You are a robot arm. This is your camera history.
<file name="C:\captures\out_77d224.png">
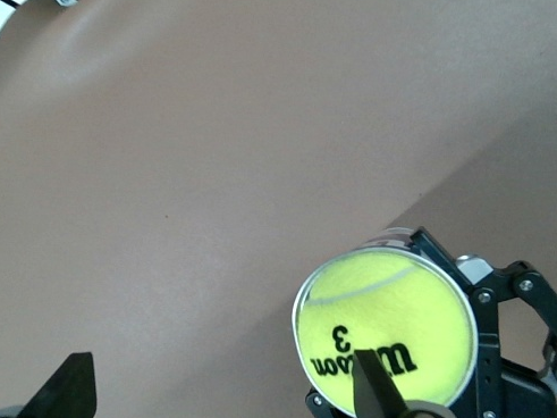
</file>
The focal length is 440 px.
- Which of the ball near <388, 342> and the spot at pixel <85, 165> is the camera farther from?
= spot at pixel <85, 165>
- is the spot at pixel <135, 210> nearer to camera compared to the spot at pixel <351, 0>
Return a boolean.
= False
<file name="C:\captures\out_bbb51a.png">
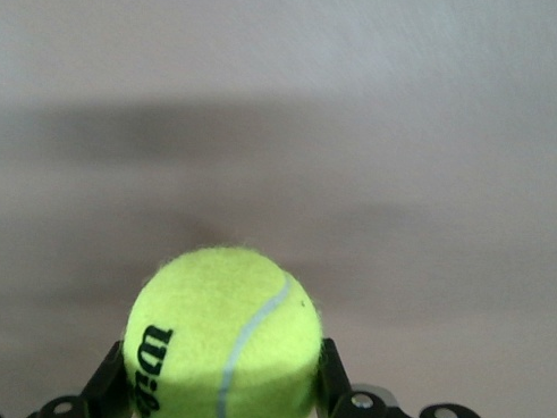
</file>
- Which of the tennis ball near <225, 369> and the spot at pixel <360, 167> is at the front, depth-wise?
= tennis ball near <225, 369>
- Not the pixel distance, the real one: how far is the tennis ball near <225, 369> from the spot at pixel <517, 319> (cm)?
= 19.4
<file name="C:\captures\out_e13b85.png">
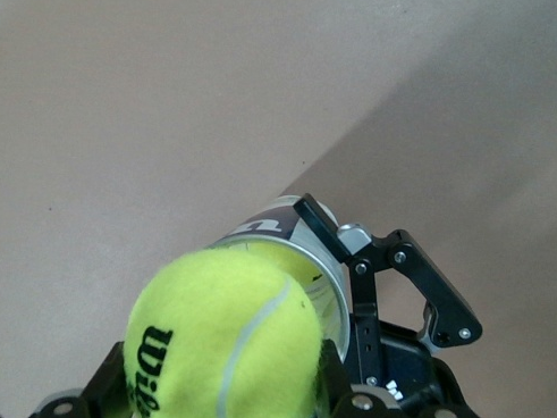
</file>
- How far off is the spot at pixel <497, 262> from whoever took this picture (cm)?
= 37.3
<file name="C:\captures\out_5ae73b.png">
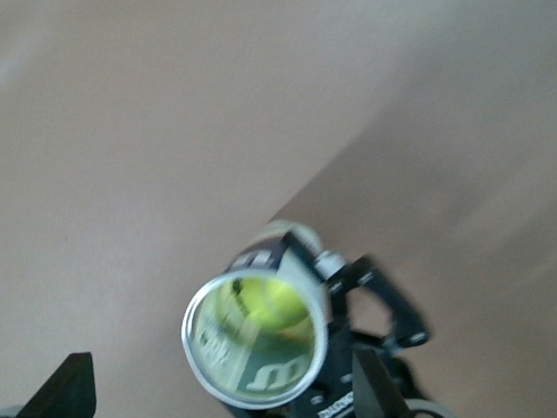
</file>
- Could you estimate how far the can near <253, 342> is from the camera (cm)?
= 29.7
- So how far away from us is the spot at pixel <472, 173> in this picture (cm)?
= 41.1
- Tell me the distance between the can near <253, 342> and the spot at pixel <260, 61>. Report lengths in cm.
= 25.0
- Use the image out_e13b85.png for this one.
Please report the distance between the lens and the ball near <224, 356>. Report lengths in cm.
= 11.8
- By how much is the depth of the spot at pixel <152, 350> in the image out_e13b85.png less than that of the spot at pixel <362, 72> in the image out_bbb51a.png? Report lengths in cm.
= 8.9
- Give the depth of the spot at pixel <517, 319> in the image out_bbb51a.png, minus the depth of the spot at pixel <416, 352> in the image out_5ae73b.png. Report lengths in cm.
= -20.4
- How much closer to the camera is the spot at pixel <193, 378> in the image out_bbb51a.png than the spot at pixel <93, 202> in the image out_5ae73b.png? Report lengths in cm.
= 32.6
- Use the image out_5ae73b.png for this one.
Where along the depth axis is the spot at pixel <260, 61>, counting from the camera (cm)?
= 40.4
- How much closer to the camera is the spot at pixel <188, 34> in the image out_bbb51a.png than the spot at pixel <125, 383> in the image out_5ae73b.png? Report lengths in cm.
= 27.9
